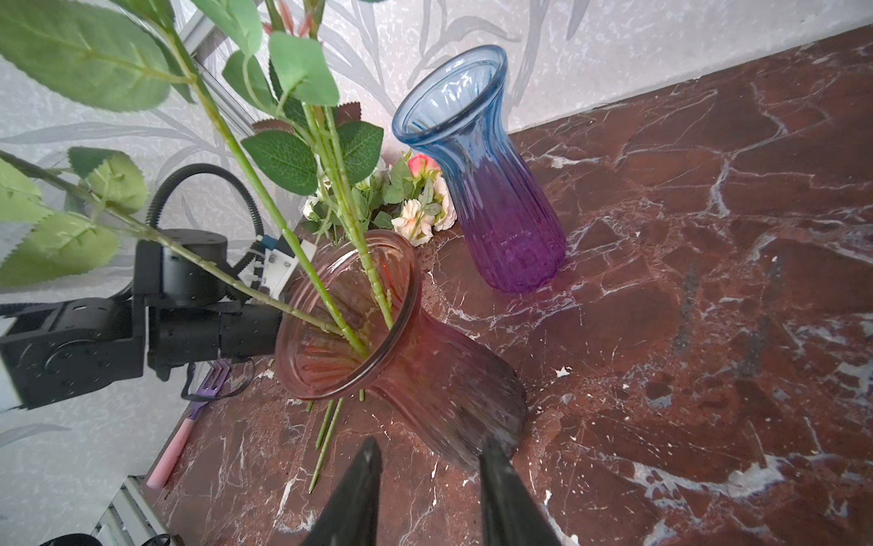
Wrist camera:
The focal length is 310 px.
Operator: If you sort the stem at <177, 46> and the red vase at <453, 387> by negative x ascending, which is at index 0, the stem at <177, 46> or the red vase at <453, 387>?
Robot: the red vase
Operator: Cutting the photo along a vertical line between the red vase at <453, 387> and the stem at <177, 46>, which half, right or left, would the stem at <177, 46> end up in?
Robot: left
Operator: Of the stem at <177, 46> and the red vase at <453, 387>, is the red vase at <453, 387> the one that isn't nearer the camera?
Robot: yes
